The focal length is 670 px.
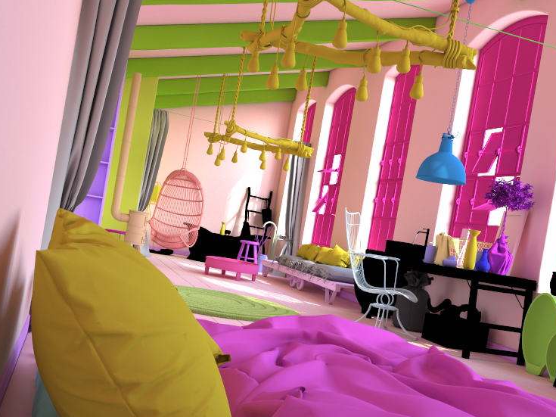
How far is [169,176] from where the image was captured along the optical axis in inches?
436

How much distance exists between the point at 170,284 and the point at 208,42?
714 centimetres

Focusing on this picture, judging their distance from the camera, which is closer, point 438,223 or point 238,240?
point 438,223

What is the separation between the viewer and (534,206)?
6733mm

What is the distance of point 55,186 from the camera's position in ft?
14.2

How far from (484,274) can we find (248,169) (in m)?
9.34

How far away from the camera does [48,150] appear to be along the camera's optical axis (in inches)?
131

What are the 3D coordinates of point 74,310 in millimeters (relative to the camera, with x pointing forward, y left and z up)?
(1365, 421, -211)

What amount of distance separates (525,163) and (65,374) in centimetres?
636

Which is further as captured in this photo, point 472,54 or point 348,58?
point 348,58

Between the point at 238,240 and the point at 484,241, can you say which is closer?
the point at 484,241

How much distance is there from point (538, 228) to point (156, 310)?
5798mm

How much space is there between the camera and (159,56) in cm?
1028

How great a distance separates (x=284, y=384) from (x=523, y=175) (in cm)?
547

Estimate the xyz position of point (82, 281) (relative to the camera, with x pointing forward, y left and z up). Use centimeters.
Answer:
(137, 40, -15)

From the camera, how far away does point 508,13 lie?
778cm

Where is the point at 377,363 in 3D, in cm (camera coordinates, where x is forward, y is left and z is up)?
(283, -42, -66)

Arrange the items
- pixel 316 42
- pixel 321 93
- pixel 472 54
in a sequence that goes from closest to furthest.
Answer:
pixel 472 54 < pixel 316 42 < pixel 321 93

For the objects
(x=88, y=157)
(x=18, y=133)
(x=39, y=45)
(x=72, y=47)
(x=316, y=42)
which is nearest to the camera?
(x=18, y=133)

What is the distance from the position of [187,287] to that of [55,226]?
5702 millimetres

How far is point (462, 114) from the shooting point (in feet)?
28.0

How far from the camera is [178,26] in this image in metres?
8.41

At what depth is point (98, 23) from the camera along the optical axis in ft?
14.8
